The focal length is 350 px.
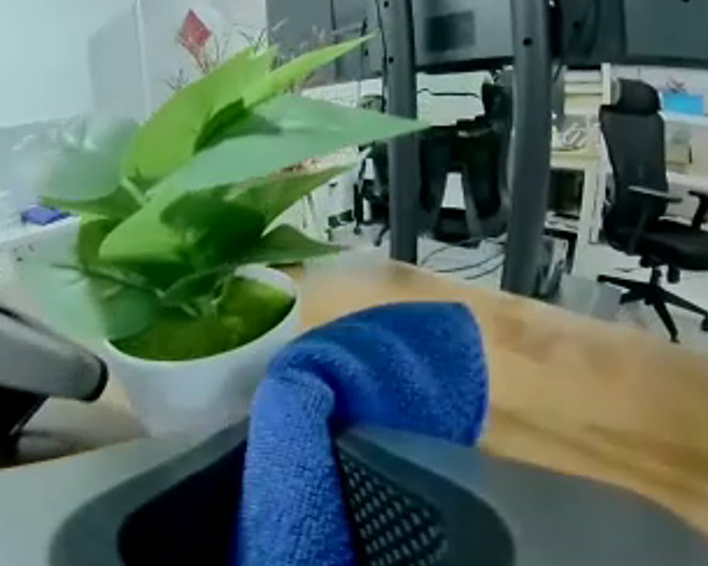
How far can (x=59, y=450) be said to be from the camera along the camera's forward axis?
16.2 cm

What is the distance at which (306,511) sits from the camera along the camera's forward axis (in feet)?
0.24

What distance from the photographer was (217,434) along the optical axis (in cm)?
8.6

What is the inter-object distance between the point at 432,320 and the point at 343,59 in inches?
29.07

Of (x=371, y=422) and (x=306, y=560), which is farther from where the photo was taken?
(x=371, y=422)

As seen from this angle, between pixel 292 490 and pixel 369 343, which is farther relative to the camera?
pixel 369 343

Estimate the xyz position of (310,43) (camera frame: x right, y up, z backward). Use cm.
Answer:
(-8.7, 56.6, -71.7)

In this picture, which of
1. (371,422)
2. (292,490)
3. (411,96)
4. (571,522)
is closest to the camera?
(571,522)

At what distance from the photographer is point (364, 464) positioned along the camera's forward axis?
0.266 ft

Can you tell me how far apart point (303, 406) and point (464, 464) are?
0.140 ft

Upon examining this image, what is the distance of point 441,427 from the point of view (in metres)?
0.11

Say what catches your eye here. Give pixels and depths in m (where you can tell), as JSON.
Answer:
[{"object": "flower pot", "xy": [185, 366]}, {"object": "blue cloth", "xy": [294, 476], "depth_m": 0.077}]

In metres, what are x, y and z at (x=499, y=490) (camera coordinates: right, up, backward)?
(0.030, -0.042, -0.066)

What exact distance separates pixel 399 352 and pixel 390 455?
3.5cm

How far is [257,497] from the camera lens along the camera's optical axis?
0.242 ft

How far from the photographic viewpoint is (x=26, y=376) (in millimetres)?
124

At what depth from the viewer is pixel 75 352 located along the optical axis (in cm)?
14.6

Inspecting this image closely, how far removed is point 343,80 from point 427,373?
0.75m
